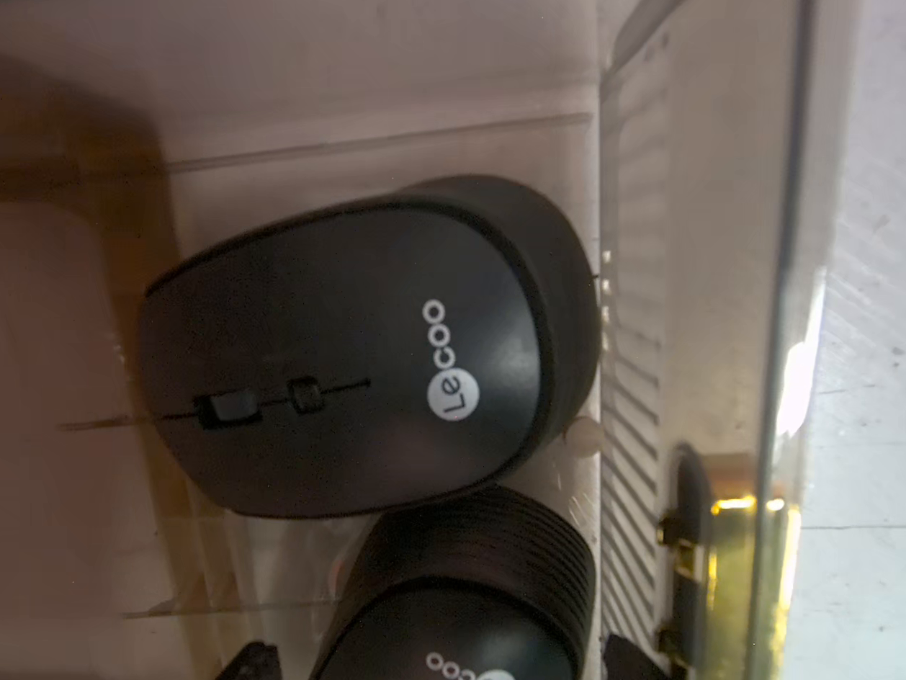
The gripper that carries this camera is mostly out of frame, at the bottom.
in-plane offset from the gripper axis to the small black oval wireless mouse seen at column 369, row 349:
left: 0.012 meters and up: 0.056 meters
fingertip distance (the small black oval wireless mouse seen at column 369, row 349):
0.060 meters
